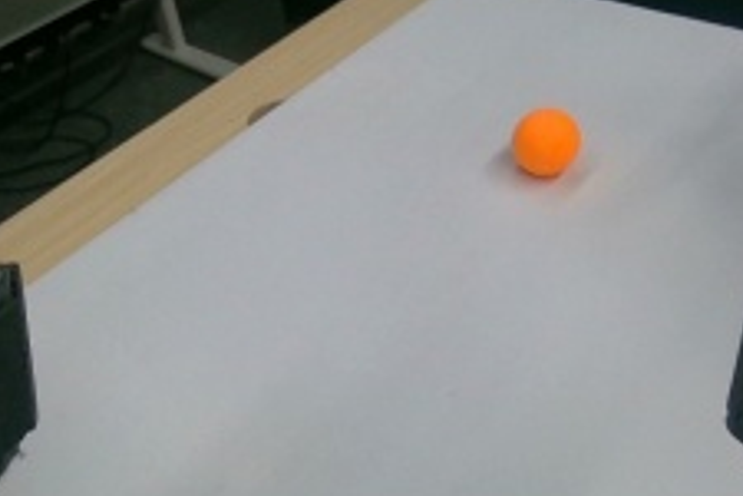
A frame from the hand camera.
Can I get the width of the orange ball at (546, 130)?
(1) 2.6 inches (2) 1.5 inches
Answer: (2) 1.5 inches
